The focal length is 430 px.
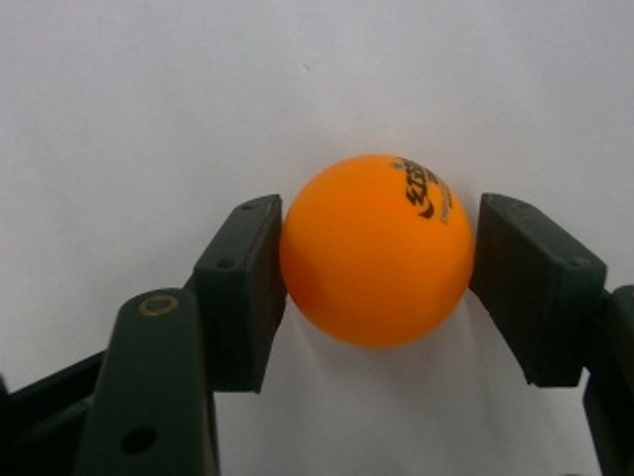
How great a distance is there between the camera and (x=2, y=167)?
4.98 inches

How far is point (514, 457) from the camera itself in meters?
0.104

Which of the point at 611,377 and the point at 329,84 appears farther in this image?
the point at 329,84

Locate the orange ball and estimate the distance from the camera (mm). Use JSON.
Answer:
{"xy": [377, 246], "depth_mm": 76}

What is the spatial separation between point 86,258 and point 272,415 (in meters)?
0.066

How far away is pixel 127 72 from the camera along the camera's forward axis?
4.84 inches

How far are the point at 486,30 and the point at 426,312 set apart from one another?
8.0 centimetres

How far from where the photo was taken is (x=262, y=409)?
0.113 meters

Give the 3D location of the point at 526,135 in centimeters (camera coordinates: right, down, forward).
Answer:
(5.4, -2.6, 10.7)

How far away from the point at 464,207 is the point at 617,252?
0.040 meters

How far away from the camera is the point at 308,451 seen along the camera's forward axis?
4.37 inches

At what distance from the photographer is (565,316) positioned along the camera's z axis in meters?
0.068

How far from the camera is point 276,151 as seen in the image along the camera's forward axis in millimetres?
116

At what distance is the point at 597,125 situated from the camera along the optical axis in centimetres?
10.5

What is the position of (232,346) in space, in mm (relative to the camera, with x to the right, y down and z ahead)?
(-14, 18, 73)

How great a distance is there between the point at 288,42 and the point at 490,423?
0.113 meters

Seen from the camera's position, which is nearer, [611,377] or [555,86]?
[611,377]

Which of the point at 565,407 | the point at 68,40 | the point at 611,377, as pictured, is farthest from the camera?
the point at 68,40
